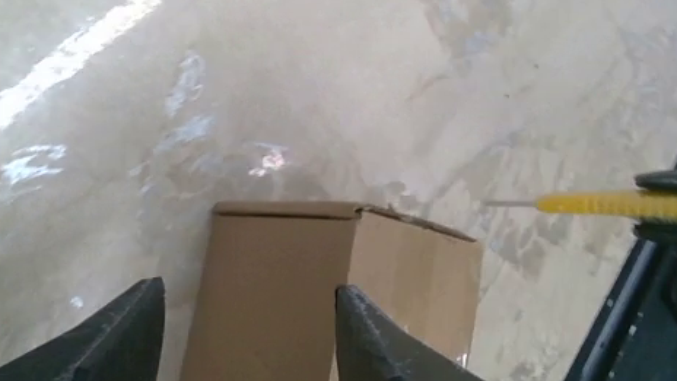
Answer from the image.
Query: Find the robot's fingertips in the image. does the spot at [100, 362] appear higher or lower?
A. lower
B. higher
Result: A
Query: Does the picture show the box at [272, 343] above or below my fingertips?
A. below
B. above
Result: A
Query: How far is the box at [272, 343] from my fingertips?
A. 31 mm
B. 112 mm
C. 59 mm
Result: C
